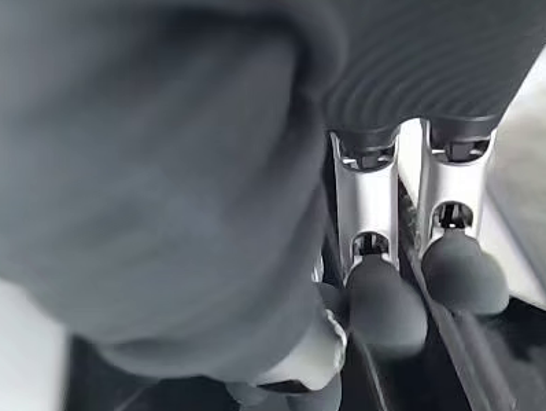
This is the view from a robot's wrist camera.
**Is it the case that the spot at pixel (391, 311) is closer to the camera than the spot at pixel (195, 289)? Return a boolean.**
False

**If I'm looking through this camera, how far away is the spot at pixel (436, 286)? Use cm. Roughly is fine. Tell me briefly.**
Somewhere near 12 centimetres.

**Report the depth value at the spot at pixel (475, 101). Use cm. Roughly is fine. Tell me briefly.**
Somewhere near 9 centimetres.

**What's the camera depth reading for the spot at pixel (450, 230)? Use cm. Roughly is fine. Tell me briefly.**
The depth is 13 centimetres.

